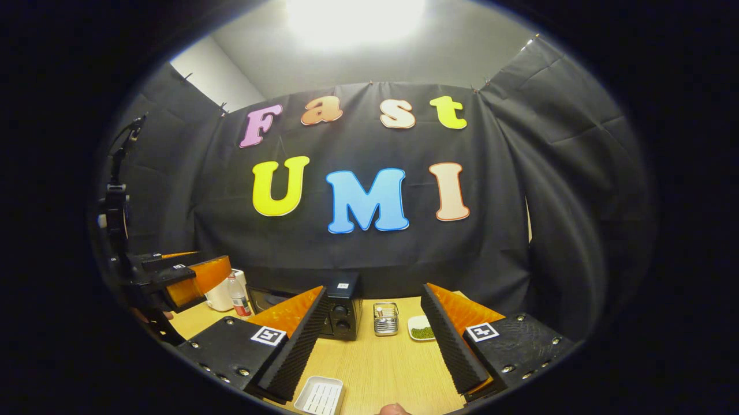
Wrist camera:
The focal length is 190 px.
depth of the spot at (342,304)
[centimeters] 40.6 centimeters
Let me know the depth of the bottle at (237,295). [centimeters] 42.4 centimeters
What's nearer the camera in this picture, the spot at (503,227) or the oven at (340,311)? The oven at (340,311)
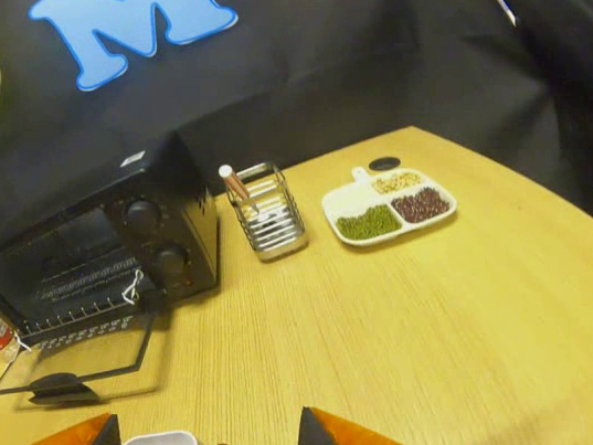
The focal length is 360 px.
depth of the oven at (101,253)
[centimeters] 51.3 centimeters
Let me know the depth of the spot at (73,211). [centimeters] 33.0 centimeters
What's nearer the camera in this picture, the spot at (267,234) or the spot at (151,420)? The spot at (151,420)
